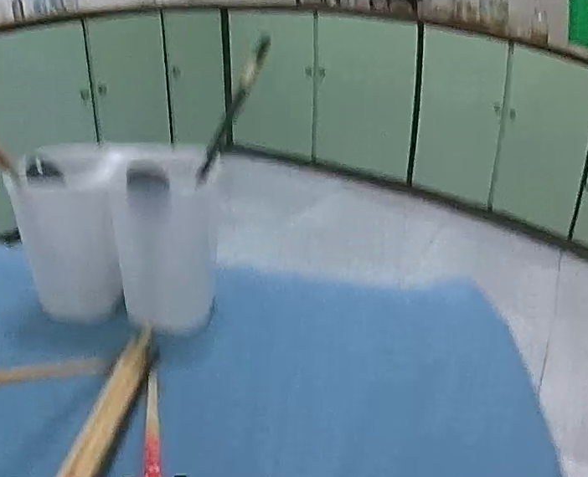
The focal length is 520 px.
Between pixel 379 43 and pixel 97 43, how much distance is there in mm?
1103

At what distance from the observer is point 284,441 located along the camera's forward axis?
292 mm

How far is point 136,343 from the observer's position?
1.171ft

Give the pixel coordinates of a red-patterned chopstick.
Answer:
(152, 459)

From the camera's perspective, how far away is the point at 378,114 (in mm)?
2165

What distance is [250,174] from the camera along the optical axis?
231.1 cm

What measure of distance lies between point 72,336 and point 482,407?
31.3 cm

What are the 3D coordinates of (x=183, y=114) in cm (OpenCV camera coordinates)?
(-45.9, -56.4, 222.4)

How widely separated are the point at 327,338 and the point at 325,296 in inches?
2.39

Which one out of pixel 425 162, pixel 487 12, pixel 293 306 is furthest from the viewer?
pixel 425 162

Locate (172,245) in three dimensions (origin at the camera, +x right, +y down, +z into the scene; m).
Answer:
(-0.080, 0.004, 0.338)

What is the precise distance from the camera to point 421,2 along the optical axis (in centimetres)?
214.1

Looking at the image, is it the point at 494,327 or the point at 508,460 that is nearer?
the point at 508,460

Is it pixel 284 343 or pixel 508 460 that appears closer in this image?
pixel 508 460

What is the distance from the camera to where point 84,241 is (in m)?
0.342

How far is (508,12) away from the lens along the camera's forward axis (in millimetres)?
1889

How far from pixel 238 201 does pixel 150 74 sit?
63.6 cm

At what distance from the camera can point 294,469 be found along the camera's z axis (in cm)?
27.4
